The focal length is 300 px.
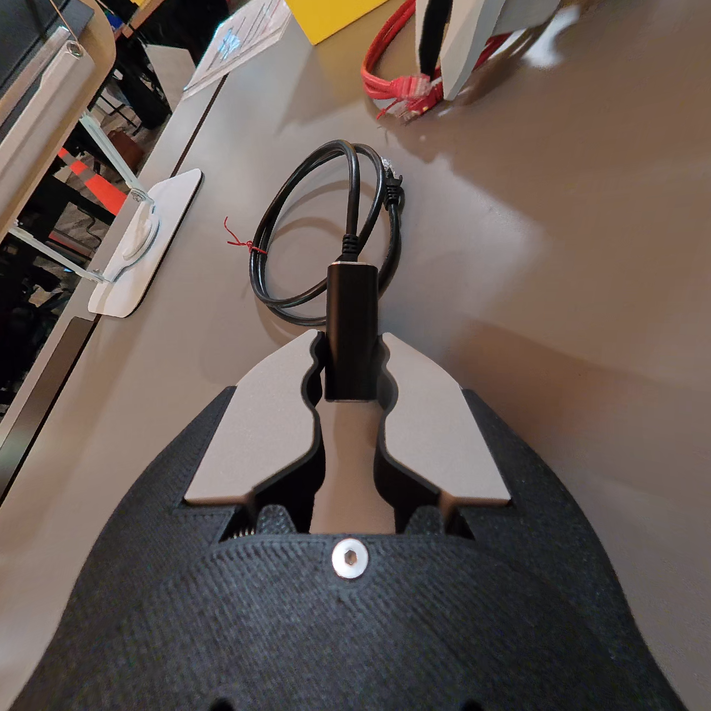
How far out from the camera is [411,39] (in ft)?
0.87

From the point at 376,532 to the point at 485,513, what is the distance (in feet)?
0.32

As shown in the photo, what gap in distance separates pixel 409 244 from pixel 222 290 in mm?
183

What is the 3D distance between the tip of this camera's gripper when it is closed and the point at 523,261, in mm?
93

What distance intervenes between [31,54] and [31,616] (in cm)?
49.1

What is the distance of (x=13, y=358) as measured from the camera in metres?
1.65

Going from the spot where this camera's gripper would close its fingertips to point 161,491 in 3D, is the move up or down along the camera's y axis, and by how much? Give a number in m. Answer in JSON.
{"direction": "down", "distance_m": 0.039}

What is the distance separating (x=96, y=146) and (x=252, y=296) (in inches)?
179.05

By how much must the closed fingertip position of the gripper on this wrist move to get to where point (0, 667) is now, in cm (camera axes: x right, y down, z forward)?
(-29.6, 27.0, 10.6)

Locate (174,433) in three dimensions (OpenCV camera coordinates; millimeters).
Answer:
(-147, 63, 242)

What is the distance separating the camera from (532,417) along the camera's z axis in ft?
0.41

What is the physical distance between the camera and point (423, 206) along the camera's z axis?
0.19m

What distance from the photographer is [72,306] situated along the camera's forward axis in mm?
493

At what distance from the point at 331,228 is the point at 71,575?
352 mm

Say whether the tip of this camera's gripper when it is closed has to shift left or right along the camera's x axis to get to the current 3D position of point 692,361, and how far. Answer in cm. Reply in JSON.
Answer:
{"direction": "right", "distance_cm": 12.2}

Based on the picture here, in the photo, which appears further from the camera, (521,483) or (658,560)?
(658,560)

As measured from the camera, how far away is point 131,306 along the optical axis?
1.189 ft

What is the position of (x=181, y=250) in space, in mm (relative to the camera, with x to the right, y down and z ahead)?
(-207, -125, 355)

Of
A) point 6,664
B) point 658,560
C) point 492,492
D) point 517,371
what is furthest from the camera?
point 6,664

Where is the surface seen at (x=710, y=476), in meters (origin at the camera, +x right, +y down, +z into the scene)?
(0.114, 0.039, 0.095)

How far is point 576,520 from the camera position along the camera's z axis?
2.32 inches

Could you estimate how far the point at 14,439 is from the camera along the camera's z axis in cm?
41.4

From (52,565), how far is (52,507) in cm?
5.9

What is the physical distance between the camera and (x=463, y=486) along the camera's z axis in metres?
0.07

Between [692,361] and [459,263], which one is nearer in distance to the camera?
[692,361]

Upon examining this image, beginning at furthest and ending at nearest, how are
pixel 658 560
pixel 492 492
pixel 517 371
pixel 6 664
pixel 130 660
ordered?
pixel 6 664 > pixel 517 371 > pixel 658 560 > pixel 492 492 > pixel 130 660

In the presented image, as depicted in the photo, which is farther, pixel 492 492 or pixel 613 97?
pixel 613 97
